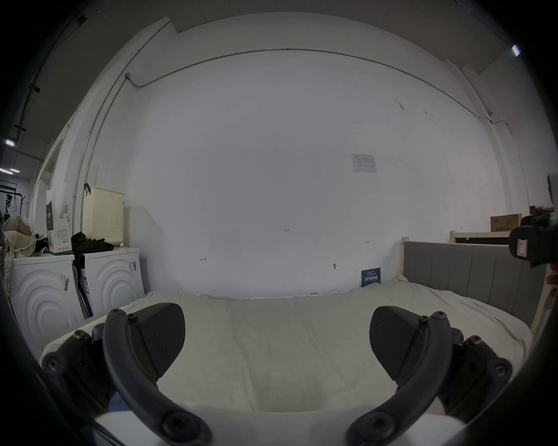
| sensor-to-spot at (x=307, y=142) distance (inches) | 46.6 |
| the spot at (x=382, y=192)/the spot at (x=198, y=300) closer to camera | spot at (x=198, y=300) |
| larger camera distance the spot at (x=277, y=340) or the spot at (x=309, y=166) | spot at (x=309, y=166) |
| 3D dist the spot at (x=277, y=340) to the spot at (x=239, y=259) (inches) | 26.9 |
